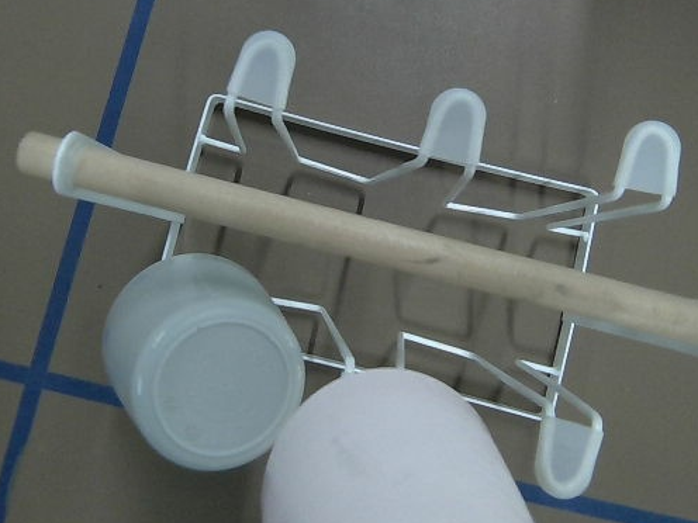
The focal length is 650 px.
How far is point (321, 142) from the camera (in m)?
0.38
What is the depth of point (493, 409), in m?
0.37
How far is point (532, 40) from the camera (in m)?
0.39
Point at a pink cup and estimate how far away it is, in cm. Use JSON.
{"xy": [398, 467], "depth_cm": 14.2}
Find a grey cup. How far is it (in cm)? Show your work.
Pixel: (208, 377)
Opposite edges: (127, 410), (280, 313)
Size in pixels = √((280 − 127)² + (410 − 313)²) = 181 px
True size ≈ 5.7 cm
Distance = focal length × true size / size in pixels = 650 × 5.7 / 181 = 20.5 cm
